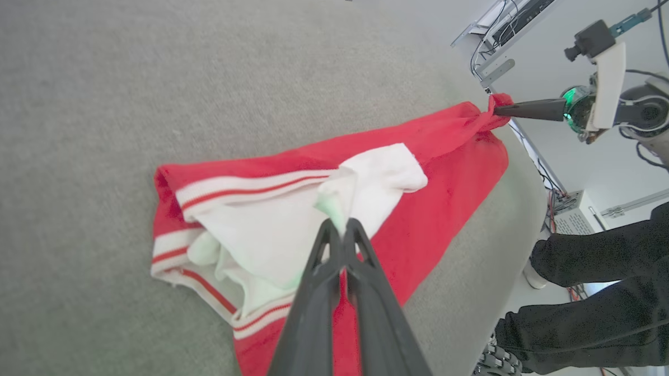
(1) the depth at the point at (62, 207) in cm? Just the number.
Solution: 15.5
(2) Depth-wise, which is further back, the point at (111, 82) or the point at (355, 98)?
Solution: point at (355, 98)
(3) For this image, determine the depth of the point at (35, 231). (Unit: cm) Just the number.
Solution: 14.4
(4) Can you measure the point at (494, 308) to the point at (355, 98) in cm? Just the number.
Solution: 29.5
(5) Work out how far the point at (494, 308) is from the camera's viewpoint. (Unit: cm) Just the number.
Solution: 31.1
